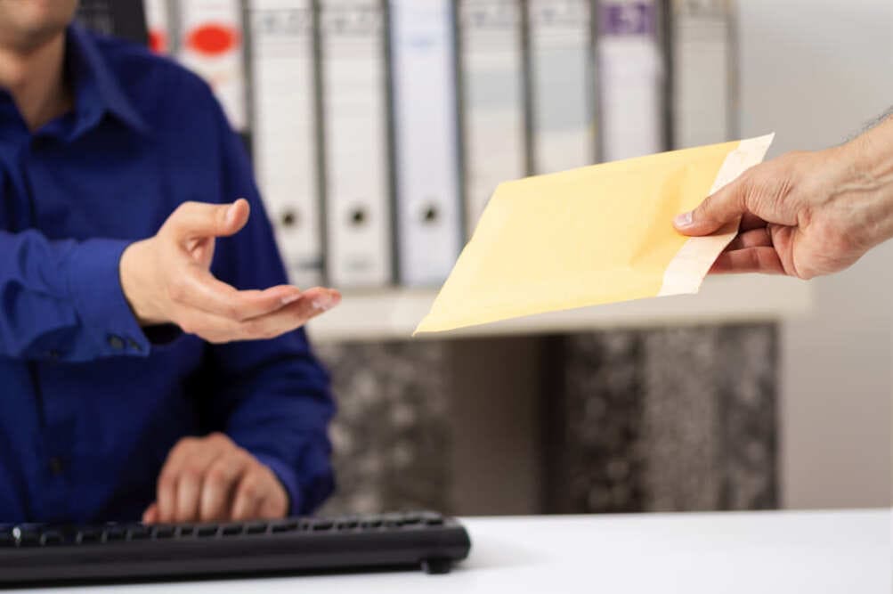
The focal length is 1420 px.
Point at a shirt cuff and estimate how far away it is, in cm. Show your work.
Pixel: (104, 298)
Edge pixels: (85, 240), (122, 354)
Apparent size = √((122 - 85)² + (354 - 240)²) = 120 px
Actual size ≈ 9.8 cm
Depth = focal length · actual size / apparent size = 1420 · 9.8 / 120 = 116.0 cm
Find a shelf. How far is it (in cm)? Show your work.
Pixel: (629, 314)
Edge pixels: (311, 325), (811, 300)
Apparent size = √((811 - 311)² + (325 - 300)²) = 501 px
Actual size ≈ 58.1 cm
Depth = focal length · actual size / apparent size = 1420 · 58.1 / 501 = 164.7 cm
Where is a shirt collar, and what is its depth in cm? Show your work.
Pixel: (95, 85)
Edge pixels: (68, 28), (138, 131)
Apparent size = √((138 - 68)² + (131 - 28)²) = 125 px
Actual size ≈ 11.7 cm
Depth = focal length · actual size / apparent size = 1420 · 11.7 / 125 = 132.9 cm
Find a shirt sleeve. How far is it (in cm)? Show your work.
Pixel: (276, 367)
Edge pixels: (215, 102), (301, 514)
Apparent size = √((301 - 215)² + (514 - 102)²) = 421 px
Actual size ≈ 41.4 cm
Depth = focal length · actual size / apparent size = 1420 · 41.4 / 421 = 139.6 cm
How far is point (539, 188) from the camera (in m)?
1.058
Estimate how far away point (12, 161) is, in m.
1.282
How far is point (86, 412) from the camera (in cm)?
129.5
